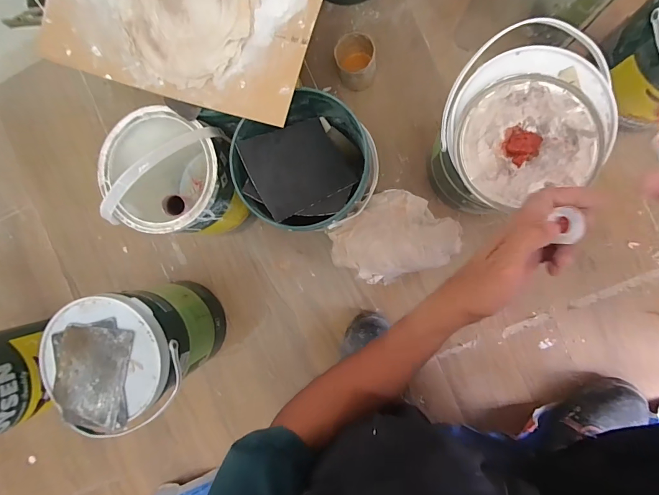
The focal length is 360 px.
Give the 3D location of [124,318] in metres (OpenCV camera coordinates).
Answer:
(-0.259, 0.090, 0.456)

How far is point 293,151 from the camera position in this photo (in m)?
0.481

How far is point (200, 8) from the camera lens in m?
0.429

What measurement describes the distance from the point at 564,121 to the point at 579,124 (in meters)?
0.015

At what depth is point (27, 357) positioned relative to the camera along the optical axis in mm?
550

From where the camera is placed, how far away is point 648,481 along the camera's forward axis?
31.1 cm

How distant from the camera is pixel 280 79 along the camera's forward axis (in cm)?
42.5

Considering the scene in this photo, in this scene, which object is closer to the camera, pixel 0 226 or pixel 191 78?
pixel 191 78

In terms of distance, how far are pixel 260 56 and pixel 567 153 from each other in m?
0.362

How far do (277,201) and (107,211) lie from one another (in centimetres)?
18.8

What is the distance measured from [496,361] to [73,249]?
804 mm

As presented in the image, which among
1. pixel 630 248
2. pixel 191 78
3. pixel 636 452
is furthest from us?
pixel 630 248

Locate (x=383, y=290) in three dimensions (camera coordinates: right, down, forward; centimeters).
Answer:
(9.5, 7.5, 63.5)

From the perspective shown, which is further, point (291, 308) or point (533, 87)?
point (291, 308)

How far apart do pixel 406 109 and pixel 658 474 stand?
54.7 centimetres

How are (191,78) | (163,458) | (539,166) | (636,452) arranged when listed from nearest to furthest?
(636,452) < (539,166) < (191,78) < (163,458)

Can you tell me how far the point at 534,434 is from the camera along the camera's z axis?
1.827ft

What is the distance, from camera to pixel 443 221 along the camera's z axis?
46.9 centimetres

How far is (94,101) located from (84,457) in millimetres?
666

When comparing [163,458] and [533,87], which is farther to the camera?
[163,458]

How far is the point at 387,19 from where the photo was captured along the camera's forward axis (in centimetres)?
62.5

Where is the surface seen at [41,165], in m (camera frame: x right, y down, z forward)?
(-0.576, -0.165, 0.722)

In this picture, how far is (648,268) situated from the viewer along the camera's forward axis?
57.9cm
